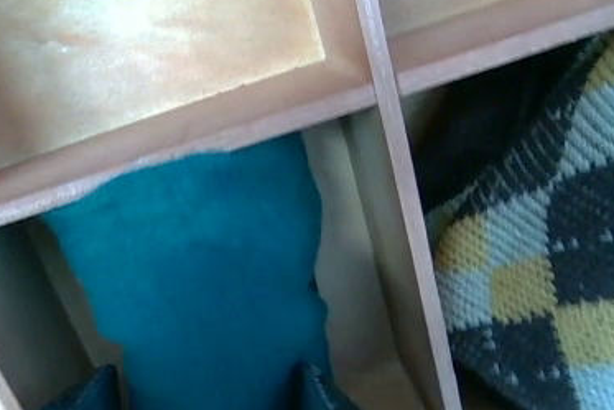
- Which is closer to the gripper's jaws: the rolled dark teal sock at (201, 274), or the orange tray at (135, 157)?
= rolled dark teal sock
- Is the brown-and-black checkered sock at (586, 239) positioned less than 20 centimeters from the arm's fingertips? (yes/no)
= Yes.
